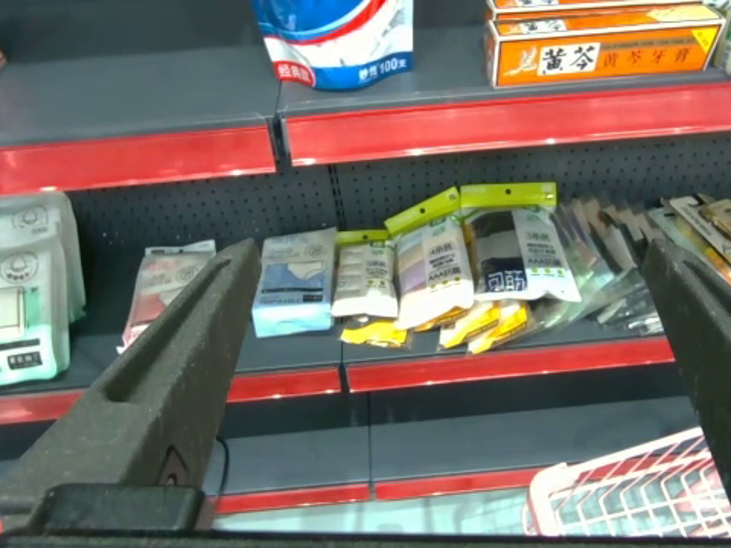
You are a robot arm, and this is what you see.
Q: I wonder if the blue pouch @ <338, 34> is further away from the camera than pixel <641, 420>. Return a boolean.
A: False
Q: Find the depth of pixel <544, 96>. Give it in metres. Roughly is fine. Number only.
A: 0.39
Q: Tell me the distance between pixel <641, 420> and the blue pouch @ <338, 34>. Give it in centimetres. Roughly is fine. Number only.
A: 100
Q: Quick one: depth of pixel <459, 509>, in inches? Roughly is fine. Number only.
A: 40
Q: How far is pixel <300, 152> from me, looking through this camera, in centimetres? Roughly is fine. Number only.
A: 42
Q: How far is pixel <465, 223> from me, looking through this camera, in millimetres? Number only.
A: 776
